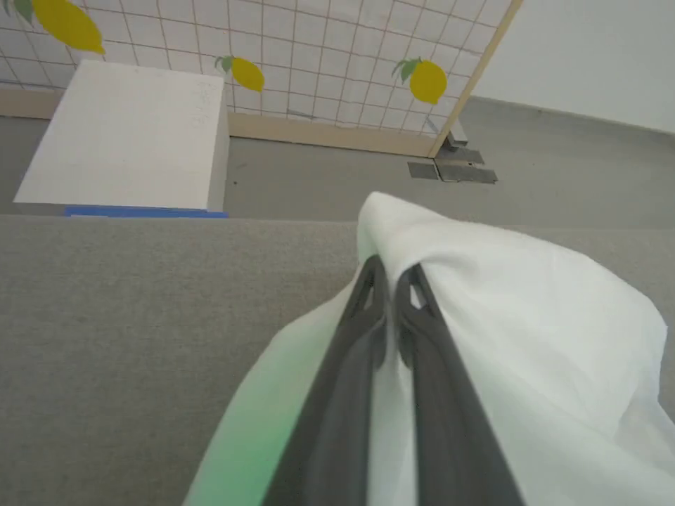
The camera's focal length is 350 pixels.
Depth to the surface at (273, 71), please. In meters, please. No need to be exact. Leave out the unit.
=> 0.62
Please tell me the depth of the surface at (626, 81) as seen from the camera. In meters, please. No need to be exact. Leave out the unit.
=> 0.88
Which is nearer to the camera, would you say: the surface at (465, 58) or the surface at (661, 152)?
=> surface at (465, 58)
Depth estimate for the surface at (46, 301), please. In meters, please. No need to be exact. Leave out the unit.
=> 0.20
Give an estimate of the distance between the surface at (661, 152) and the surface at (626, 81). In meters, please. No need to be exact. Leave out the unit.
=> 0.44
